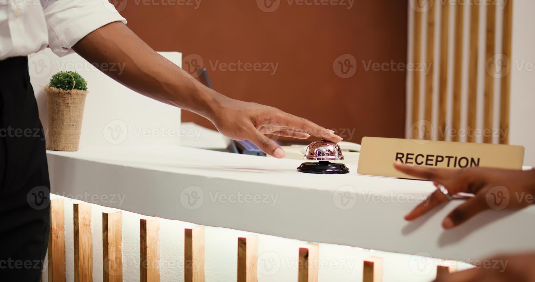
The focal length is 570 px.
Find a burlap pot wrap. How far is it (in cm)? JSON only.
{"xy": [64, 118], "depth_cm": 115.3}
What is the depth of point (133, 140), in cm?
134.2
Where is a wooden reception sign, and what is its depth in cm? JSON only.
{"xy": [434, 154], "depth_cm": 77.3}
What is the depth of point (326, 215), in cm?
73.5
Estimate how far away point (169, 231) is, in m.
0.956
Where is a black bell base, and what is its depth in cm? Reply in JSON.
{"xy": [323, 168], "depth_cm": 88.6}
